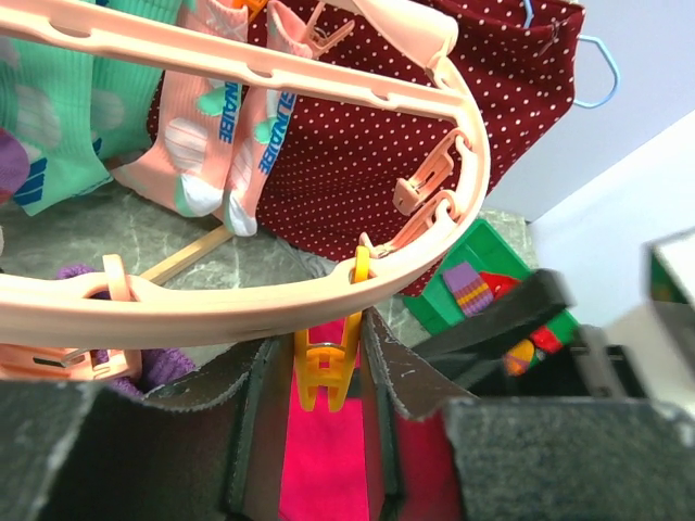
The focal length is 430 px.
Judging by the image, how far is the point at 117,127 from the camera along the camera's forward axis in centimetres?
43.1

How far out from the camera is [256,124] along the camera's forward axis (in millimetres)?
391

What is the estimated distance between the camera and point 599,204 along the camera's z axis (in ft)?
2.734

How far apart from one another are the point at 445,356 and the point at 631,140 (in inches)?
31.13

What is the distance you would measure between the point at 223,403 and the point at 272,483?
0.034 meters

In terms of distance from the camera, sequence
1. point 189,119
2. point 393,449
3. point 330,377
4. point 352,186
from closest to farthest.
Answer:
point 393,449 → point 330,377 → point 189,119 → point 352,186

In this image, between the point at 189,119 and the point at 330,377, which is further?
the point at 189,119

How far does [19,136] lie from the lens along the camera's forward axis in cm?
36.2

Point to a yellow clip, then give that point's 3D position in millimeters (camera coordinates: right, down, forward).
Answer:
(325, 380), at (-7, 40, 146)

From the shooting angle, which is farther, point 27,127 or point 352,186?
point 352,186

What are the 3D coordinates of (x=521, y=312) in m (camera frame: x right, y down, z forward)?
(0.076, 0.021, 0.182)

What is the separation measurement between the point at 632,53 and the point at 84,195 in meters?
0.784

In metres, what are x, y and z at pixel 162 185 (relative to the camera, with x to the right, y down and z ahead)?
(-0.206, -0.088, 0.475)

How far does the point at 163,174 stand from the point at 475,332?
39.1cm

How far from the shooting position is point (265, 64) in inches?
6.39

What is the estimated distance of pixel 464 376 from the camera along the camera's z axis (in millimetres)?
207

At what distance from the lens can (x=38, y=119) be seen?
0.357 m

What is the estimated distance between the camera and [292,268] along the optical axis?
61.5 cm
